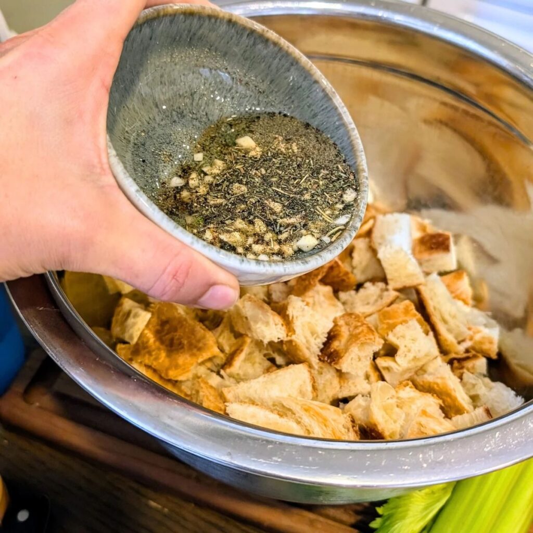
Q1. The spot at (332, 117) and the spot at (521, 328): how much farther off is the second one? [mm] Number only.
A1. 52

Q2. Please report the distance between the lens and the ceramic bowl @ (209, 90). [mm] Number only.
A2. 313

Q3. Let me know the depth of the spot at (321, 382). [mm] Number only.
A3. 347

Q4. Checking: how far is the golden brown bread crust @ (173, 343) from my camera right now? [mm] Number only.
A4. 335

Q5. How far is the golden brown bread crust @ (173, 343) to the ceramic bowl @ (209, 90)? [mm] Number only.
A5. 109

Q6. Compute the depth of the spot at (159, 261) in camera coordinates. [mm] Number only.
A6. 241

